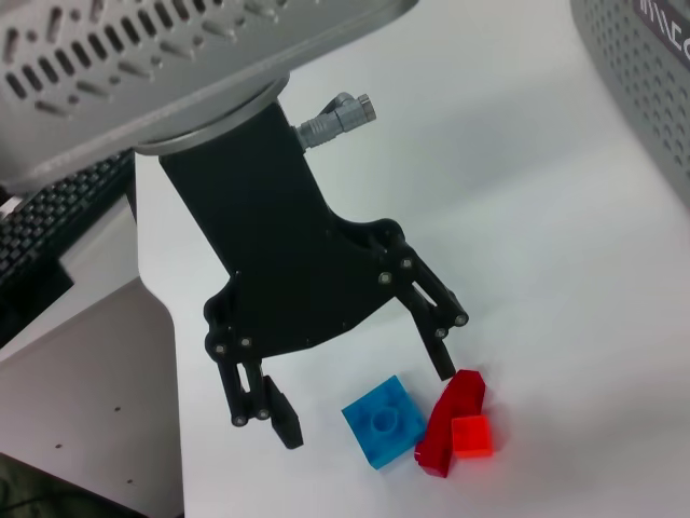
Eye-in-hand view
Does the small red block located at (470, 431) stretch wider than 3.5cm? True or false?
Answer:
false
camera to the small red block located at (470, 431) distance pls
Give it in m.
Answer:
0.288m
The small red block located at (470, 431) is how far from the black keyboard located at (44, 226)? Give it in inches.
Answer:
27.4in
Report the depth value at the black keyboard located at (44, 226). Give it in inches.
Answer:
32.2in
